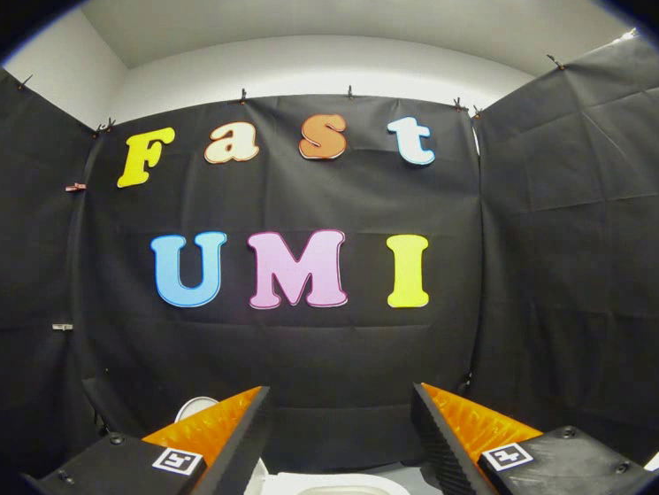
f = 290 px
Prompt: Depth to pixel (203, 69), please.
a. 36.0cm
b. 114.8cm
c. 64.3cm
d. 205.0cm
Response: b.

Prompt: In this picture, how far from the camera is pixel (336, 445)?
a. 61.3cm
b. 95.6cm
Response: b.

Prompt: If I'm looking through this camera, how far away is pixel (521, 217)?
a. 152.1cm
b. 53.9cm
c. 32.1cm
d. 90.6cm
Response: d.

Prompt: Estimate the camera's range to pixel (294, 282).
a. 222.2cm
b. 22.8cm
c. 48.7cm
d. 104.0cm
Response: d.

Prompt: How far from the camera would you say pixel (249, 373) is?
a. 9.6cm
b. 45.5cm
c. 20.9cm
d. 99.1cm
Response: d.

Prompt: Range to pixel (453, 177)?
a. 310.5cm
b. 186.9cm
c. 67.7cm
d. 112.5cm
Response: d.

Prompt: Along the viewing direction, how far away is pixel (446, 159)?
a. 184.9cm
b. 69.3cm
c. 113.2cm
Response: c.

